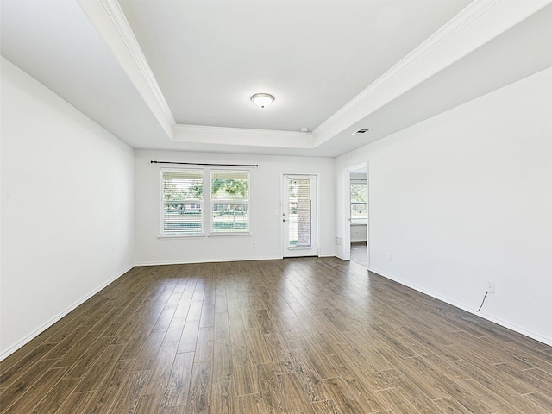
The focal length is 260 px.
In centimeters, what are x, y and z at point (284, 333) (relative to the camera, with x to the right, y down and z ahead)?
(8, 126, 257)

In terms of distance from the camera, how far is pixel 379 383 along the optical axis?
6.03 feet

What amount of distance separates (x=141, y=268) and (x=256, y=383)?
4308 millimetres

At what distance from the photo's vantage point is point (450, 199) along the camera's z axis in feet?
11.0

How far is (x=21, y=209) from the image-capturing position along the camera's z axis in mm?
2355

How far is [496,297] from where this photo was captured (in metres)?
2.81

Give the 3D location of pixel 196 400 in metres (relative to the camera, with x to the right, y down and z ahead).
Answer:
(-0.52, 1.26, 1.67)

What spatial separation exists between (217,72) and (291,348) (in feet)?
9.90

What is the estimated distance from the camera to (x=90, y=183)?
360 centimetres

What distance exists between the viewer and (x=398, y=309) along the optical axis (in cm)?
318

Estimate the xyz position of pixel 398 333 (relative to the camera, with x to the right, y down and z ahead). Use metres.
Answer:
(1.22, 1.26, 2.57)

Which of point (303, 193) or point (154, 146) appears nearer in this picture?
point (154, 146)

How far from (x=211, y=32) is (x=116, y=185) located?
3.34m

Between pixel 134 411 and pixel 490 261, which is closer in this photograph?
pixel 134 411

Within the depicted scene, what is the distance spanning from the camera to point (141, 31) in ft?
7.47

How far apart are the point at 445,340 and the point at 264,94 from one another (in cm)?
349

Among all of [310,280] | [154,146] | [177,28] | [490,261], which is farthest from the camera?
[154,146]

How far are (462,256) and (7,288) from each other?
15.4 ft

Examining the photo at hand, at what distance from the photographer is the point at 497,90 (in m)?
2.77

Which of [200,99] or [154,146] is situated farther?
[154,146]

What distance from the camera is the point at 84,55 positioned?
2129 millimetres

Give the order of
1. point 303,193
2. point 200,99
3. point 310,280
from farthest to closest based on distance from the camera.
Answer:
1. point 303,193
2. point 310,280
3. point 200,99

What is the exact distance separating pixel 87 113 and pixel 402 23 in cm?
377
